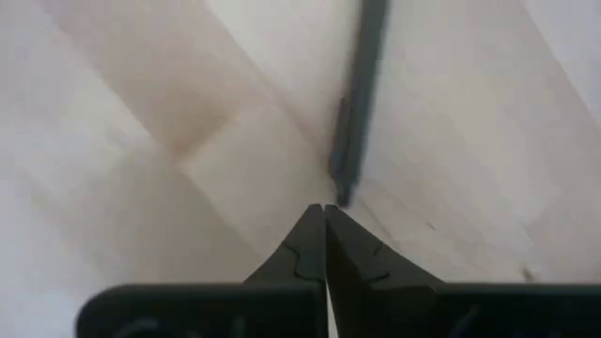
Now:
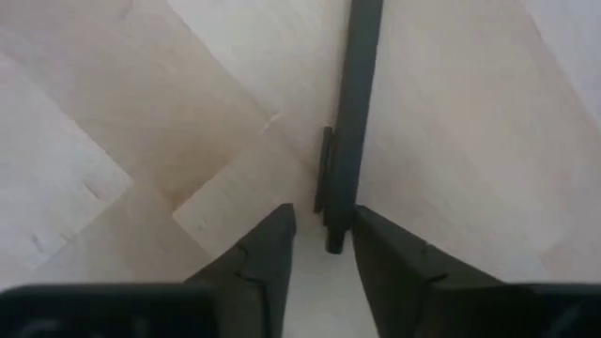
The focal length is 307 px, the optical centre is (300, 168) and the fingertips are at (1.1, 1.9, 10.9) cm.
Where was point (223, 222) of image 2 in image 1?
[226, 174]
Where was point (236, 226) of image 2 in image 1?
[238, 178]
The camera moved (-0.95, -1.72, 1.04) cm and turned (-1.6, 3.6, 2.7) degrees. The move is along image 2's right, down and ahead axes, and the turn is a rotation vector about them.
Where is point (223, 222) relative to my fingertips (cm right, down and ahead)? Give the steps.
In image 1: (226, 174)
Lens distortion: small
Corrected for the turn = (226, 174) rotated by (1.6, -3.6, -2.7) degrees = (205, 169)
Shift in y = 169 − 222 = -53 px
Pixels from centre = 169 − 168 = 1 px
Depth = (focal length × move down − pixels from centre × move ahead) / shift = (307 × (-1.72) − 1 × 1.04) / (-53) = (-528.04 − 1.04) / (-53) = -529.08 / (-53) = 10.0 cm
Right of the camera = (x − centre x) × depth / focal length = (223 − 300) × 10.0 / 307 = -2.5 cm
Down from the camera = (y − centre y) × depth / focal length = (222 − 168) × 10.0 / 307 = 1.8 cm
Offset = (right, down, depth) − fingertips = (-2.5, 1.8, 10.0) − (1.1, 1.9, 10.9) = (-3.6, -0.1, -0.9) cm
If I closed now, would that point be between the fingertips? maybe
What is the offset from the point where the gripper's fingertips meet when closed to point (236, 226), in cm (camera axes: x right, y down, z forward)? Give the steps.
In image 1: (238, 178)
Lens distortion: small
Corrected for the turn = (238, 178) rotated by (1.6, -3.6, -2.7) degrees = (218, 173)
Shift in y = 173 − 226 = -53 px
Pixels from centre = 173 − 168 = 5 px
Depth = (focal length × move down − pixels from centre × move ahead) / shift = (307 × (-1.72) − 5 × 1.04) / (-53) = (-528.04 − 5.2) / (-53) = -533.24 / (-53) = 10.1 cm
Right of the camera = (x − centre x) × depth / focal length = (236 − 300) × 10.1 / 307 = -2.1 cm
Down from the camera = (y − centre y) × depth / focal length = (226 − 168) × 10.1 / 307 = 1.9 cm
Offset = (right, down, depth) − fingertips = (-2.1, 1.9, 10.1) − (1.1, 1.9, 10.9) = (-3.2, 0.0, -0.8) cm
If I closed now, would that point be between the fingertips? maybe
